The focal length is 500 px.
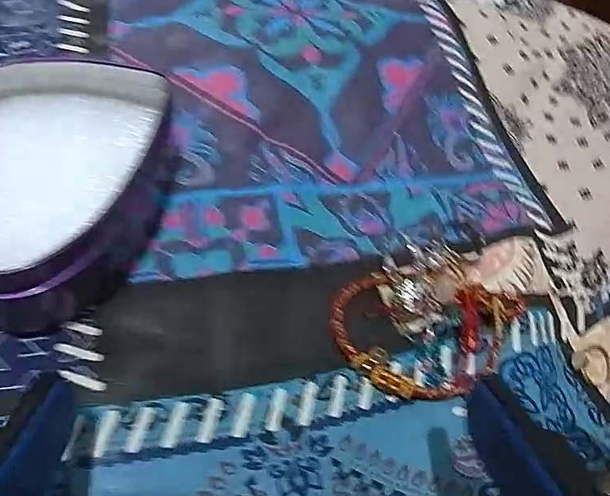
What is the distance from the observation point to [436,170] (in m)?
0.23

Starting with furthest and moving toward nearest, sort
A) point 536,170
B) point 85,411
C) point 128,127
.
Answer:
point 536,170
point 128,127
point 85,411

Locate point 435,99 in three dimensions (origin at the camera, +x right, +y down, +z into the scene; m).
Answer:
(0.068, -0.075, 0.241)

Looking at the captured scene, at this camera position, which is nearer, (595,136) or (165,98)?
(165,98)

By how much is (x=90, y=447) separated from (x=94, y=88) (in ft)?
0.42

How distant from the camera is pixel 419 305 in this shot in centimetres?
17.4

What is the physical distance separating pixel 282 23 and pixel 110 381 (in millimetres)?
182

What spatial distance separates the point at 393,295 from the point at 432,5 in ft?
0.64

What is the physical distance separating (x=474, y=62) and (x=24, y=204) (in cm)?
24.3

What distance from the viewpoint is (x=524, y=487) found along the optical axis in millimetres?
81

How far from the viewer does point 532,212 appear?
8.67 inches

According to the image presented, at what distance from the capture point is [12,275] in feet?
0.38

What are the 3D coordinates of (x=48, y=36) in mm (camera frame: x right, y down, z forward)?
(-122, -102, 200)

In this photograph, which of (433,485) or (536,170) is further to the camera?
(536,170)

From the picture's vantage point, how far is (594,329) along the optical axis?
7.32 inches

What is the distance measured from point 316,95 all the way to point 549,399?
0.529ft

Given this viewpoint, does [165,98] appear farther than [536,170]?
No

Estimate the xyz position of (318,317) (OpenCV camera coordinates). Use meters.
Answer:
(0.005, 0.023, 0.164)

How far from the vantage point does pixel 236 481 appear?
0.12 m

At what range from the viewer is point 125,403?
130 mm

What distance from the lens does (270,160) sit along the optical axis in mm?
199

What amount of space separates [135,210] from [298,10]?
15.1 cm

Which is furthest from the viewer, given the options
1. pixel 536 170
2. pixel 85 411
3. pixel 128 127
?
pixel 536 170
